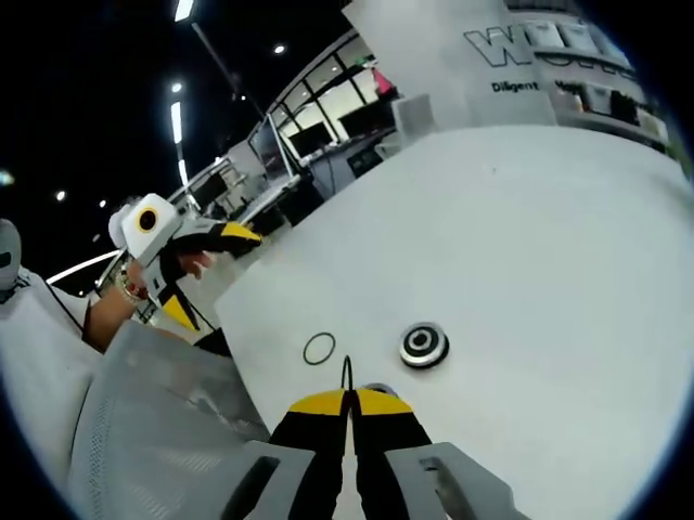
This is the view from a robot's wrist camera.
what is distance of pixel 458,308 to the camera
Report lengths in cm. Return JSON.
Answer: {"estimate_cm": 20.8}
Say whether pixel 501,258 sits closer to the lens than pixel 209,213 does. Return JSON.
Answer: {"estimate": true}
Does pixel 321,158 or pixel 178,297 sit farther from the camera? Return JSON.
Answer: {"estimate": "pixel 321,158"}
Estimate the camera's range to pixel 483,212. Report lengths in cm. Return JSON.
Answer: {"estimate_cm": 29.8}
